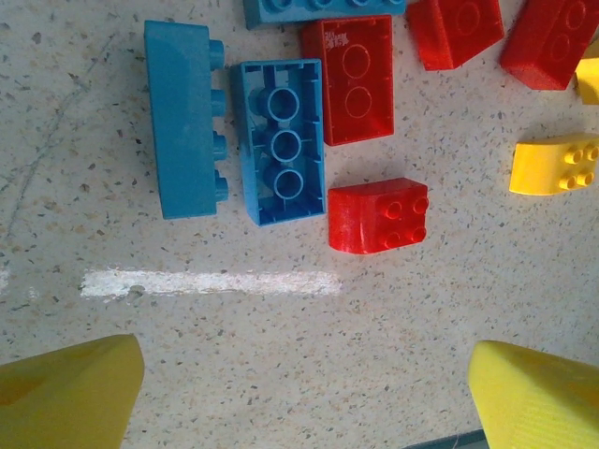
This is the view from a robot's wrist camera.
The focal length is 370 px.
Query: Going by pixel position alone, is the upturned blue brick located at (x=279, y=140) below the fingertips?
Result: No.
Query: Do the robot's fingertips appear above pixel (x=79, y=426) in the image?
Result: Yes.
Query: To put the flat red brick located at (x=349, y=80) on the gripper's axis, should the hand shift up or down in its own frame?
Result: To aim directly at the flat red brick located at (x=349, y=80), the end effector must shift, in its own frame, up.
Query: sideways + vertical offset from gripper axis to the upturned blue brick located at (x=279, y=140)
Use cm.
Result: The gripper should go 1 cm left and 4 cm up.
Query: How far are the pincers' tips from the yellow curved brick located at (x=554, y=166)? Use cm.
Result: 21 cm, roughly.
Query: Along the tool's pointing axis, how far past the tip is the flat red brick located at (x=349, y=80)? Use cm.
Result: 9 cm forward.
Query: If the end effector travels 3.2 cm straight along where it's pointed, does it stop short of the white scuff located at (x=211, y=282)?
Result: yes
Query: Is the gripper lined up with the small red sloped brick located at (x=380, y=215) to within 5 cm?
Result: yes
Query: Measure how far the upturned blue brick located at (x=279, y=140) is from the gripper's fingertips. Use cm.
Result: About 9 cm straight-line.
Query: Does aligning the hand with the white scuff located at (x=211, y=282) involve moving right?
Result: no
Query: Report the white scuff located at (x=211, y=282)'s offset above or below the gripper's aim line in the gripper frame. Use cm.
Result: The TCP, moving up or down in gripper coordinates to center on the white scuff located at (x=211, y=282), needs to go 3 cm down.
